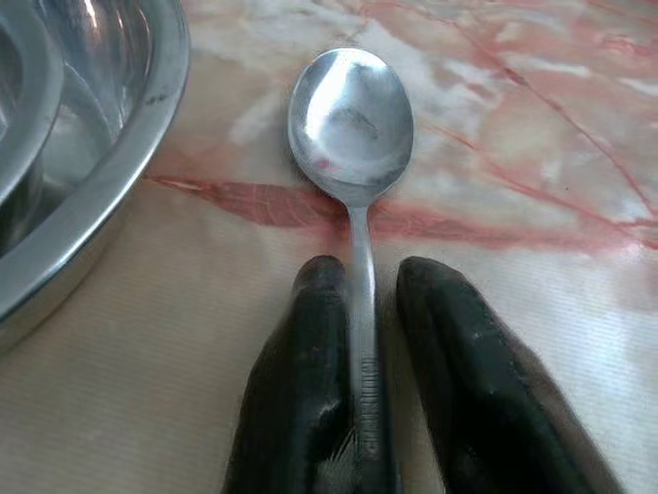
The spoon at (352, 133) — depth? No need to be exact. The spoon at (352, 133) sits about 0.12 m away.
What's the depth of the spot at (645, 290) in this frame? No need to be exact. About 0.11 m from the camera.
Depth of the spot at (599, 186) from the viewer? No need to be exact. It's about 0.13 m away.
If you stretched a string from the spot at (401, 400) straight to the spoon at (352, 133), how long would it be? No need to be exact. The distance is about 0.08 m.
